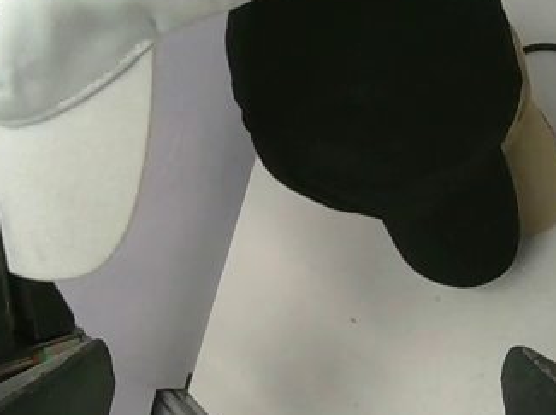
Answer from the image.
In a list sorted by decreasing x-coordinate, would an object exactly at the image centre come before or after the black hat at (380, 86)?
A) after
B) before
-> A)
Should the camera pan left to bring the black hat at (380, 86) to the centre of the shot?
A) yes
B) no
-> B)
